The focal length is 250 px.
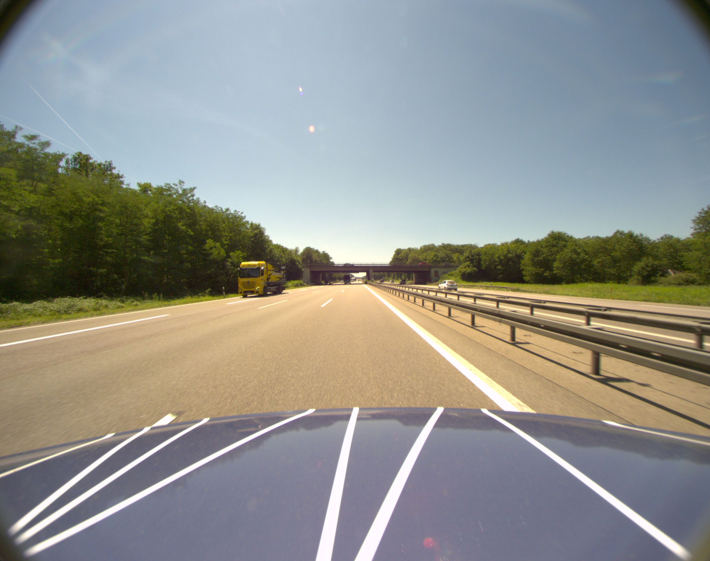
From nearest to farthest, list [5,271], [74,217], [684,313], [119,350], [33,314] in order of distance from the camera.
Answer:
[119,350]
[684,313]
[33,314]
[5,271]
[74,217]

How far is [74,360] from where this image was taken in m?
5.71

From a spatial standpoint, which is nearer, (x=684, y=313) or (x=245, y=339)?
(x=245, y=339)

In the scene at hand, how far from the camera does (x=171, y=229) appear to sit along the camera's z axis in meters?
28.6

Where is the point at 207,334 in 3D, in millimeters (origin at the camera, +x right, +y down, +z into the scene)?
(-4940, 1703, 8269)

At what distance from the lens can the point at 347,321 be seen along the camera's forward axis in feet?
32.3

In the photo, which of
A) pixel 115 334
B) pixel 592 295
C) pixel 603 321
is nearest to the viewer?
pixel 603 321

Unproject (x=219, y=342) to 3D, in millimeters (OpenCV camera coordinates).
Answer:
(-3854, 1679, 7033)

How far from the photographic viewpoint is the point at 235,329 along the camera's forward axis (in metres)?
8.94

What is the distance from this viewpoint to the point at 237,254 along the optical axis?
35.5 meters

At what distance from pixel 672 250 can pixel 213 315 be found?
251 ft

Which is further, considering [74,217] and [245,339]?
[74,217]

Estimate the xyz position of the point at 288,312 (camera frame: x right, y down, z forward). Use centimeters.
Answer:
(-370, 156, 1350)

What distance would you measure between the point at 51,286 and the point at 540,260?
7936 centimetres

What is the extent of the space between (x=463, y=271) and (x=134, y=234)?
77.7 metres

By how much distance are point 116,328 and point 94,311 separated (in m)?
9.73

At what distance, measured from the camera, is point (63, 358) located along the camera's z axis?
235 inches

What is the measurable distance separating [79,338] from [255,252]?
127 feet

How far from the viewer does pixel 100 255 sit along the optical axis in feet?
83.6

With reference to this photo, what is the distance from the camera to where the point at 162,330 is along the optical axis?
920cm

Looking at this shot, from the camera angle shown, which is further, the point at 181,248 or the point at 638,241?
the point at 638,241

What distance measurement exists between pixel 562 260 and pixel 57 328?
74.6m

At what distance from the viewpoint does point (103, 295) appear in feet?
72.9
